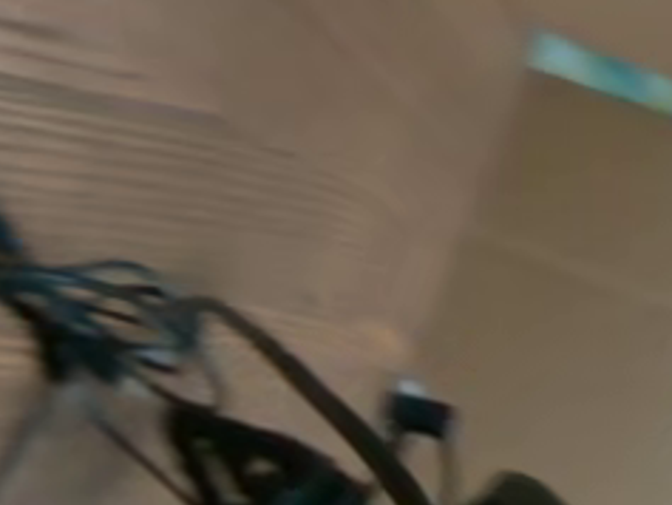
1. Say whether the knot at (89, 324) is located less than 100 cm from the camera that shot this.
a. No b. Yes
b
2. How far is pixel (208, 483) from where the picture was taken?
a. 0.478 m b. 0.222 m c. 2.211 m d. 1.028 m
a
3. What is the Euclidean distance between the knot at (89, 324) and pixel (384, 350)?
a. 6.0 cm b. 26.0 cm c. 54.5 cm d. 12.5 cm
c
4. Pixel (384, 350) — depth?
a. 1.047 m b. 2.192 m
a
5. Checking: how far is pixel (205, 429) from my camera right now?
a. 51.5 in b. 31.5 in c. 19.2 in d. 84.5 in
c
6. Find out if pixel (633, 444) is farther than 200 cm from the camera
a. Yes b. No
b
